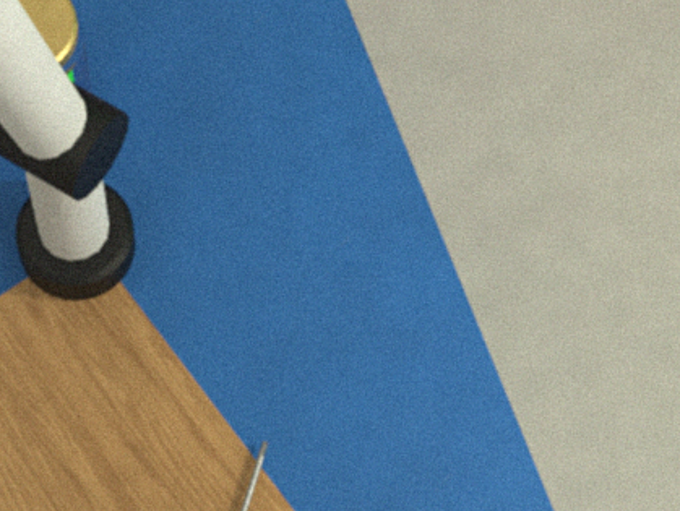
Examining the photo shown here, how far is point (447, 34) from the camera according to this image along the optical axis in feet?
7.314

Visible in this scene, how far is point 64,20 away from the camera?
1280 mm

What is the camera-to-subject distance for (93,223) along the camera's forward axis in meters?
1.263

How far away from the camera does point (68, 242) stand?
127.5 centimetres

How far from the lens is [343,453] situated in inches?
51.30
